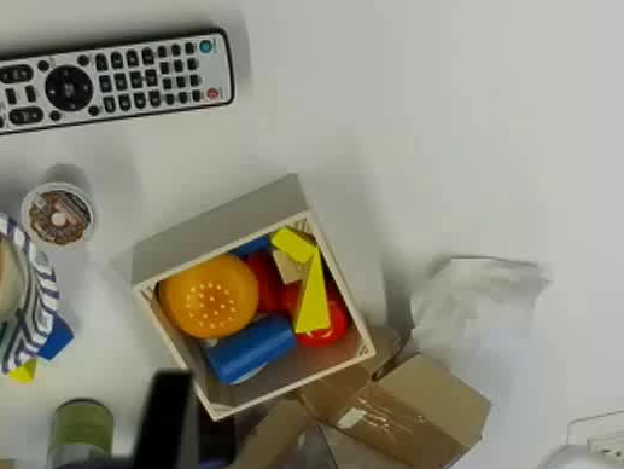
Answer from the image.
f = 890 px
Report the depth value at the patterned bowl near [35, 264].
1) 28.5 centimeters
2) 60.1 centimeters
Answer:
2
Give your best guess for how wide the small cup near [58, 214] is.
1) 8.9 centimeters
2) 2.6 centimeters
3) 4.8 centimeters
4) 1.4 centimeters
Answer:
3
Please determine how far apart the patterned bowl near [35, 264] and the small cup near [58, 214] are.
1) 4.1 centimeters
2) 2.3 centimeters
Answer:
1
